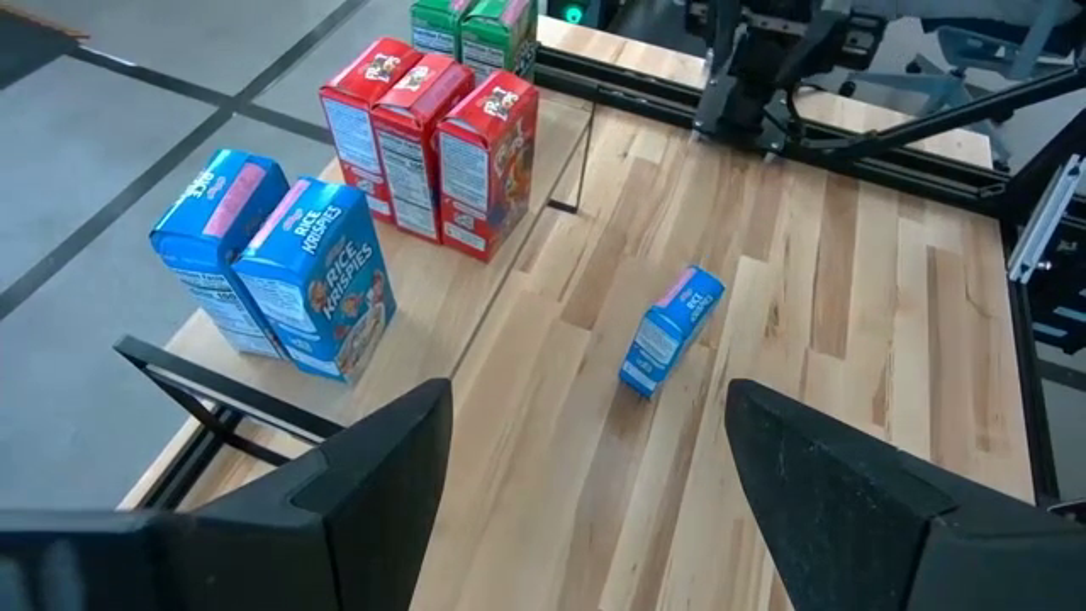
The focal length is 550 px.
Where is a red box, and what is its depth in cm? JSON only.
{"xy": [435, 85], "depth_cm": 37.2}
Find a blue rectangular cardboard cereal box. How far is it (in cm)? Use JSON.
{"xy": [201, 235], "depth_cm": 29.0}
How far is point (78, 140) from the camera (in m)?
1.842
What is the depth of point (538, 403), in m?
0.543
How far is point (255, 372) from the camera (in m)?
0.378
